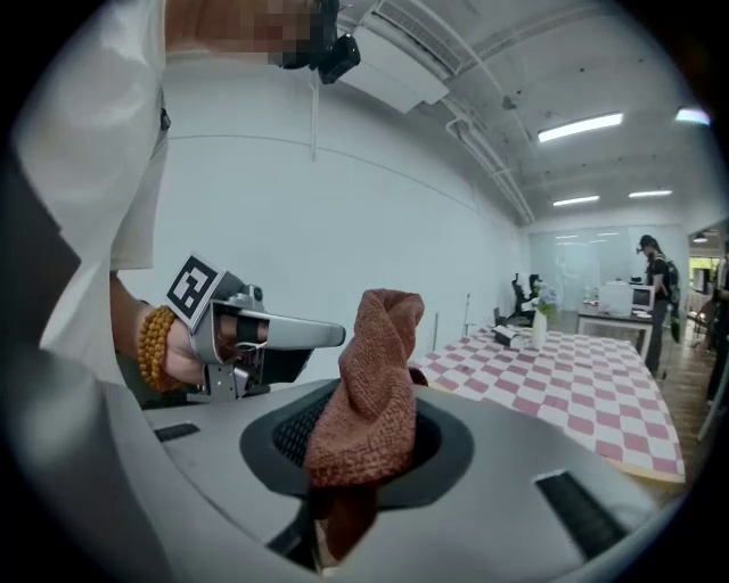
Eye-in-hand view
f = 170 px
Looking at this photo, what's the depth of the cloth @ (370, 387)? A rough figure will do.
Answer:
around 8 centimetres
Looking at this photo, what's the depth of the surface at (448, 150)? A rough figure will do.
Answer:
around 146 centimetres
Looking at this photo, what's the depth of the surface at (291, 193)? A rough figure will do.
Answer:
around 73 centimetres
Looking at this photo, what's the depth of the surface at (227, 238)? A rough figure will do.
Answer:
around 61 centimetres
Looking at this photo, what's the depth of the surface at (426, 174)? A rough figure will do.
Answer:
around 123 centimetres
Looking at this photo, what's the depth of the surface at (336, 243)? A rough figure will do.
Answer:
around 86 centimetres
